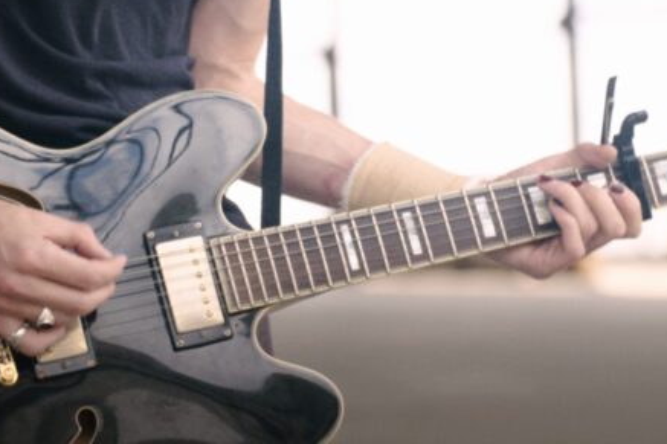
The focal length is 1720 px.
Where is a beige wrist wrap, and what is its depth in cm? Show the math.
Position in the image: (394, 179)
Edge pixels: (347, 182), (466, 177)
Apparent size = √((466 - 347)² + (182 - 177)²) = 119 px
Actual size ≈ 9.9 cm
Distance from the camera = focal length · actual size / apparent size = 1720 · 9.9 / 119 = 143.1 cm
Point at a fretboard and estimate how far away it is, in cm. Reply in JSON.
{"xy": [452, 226], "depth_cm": 131.4}
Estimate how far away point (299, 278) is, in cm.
127.1
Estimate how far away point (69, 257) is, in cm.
113.7
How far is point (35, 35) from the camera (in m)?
1.304
